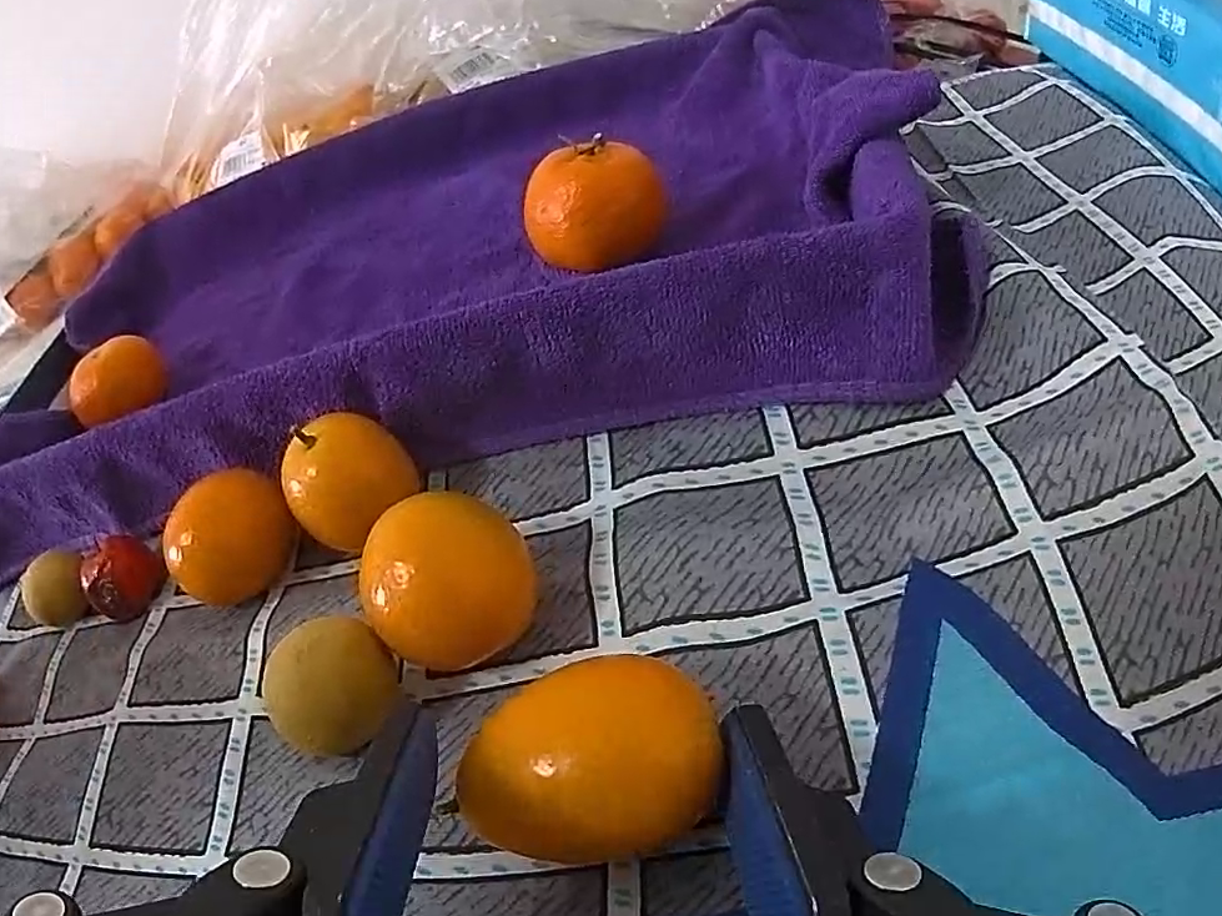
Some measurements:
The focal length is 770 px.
Question: Coming at the smooth orange @ (x=447, y=572) from the side opposite the smaller orange @ (x=232, y=532): is that the right or left in the camera image?
Answer: right

Question: In a horizontally flipped copy of this photo, is the smooth orange @ (x=447, y=572) to the right or left of the blue tissue pack @ (x=1161, y=65)?
Answer: right

Question: In a horizontally flipped print of this photo, which half, left or right, should you tell a friend to check for the smaller orange @ (x=232, y=532)?
Answer: right

